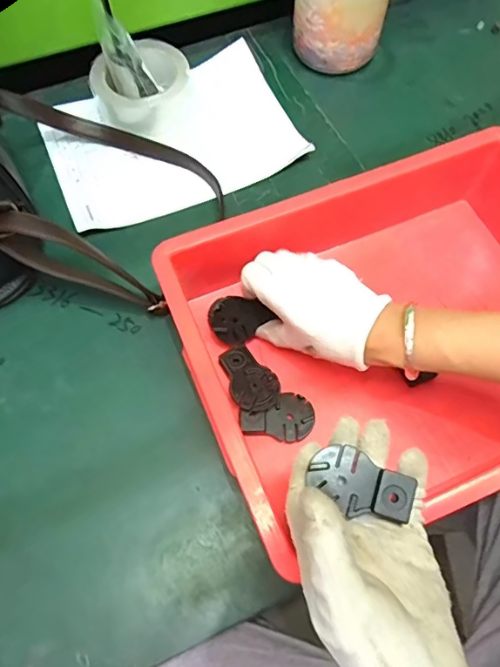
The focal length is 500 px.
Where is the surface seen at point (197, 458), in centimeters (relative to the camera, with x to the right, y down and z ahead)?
(-4.4, 10.4, 41.6)

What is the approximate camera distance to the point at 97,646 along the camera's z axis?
0.358 meters

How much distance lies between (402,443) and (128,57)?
444mm

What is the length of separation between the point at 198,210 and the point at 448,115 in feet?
1.032

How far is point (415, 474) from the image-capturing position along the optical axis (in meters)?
0.300

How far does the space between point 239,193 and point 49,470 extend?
1.063ft

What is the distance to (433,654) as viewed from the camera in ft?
0.792

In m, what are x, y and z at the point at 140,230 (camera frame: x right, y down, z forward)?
(-0.112, -0.105, 0.508)

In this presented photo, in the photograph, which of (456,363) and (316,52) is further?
(316,52)

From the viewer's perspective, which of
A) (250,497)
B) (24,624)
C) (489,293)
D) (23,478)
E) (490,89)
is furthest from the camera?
(490,89)

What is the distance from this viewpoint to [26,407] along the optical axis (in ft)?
1.395

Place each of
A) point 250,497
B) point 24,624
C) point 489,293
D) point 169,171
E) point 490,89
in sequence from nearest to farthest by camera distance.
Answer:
point 250,497, point 24,624, point 489,293, point 169,171, point 490,89

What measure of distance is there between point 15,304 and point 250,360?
23.0cm

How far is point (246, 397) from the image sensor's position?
1.359 feet

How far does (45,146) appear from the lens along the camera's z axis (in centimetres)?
54.6

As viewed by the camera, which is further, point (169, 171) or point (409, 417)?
point (169, 171)

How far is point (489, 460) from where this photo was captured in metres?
0.410

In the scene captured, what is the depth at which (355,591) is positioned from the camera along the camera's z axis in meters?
0.243

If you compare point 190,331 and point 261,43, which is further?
point 261,43

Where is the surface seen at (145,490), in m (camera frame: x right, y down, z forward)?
(-0.086, 0.129, 0.407)

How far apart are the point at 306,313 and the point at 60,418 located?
22.5cm

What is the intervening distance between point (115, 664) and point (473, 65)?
0.710m

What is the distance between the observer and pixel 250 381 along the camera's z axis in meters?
0.423
